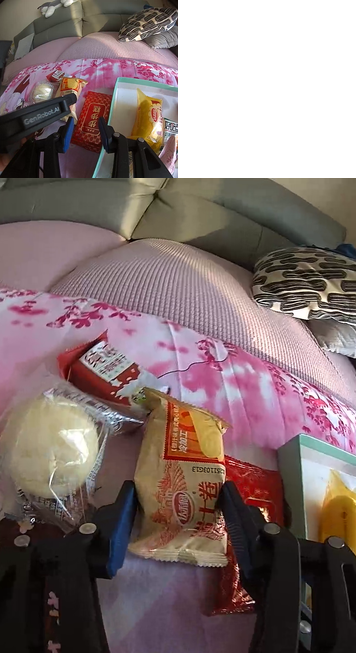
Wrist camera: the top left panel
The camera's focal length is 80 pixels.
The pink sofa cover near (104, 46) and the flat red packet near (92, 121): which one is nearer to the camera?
The flat red packet
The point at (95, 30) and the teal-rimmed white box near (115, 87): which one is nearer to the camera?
The teal-rimmed white box near (115, 87)
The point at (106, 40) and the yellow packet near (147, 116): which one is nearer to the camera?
The yellow packet near (147, 116)
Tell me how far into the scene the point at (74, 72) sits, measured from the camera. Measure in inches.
9.9 in
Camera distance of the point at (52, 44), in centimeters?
66.6 cm
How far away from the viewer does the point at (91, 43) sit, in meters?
0.384 m
